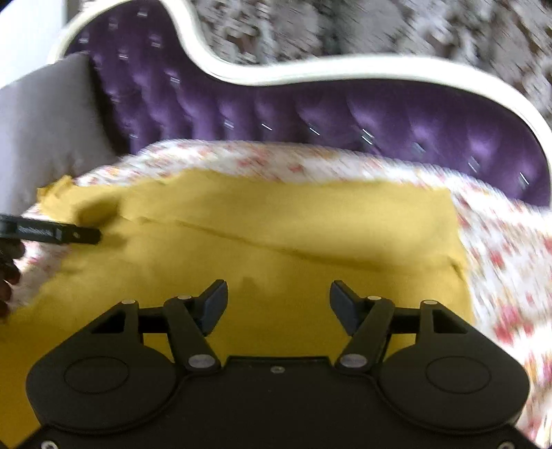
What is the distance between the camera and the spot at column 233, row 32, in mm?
425 millimetres
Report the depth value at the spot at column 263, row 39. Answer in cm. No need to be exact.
44 centimetres
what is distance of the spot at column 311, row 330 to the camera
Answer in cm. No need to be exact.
16 centimetres
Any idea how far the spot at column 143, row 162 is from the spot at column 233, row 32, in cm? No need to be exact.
34 centimetres
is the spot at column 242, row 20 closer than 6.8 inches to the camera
No
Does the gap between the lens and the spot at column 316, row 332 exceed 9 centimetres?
Yes
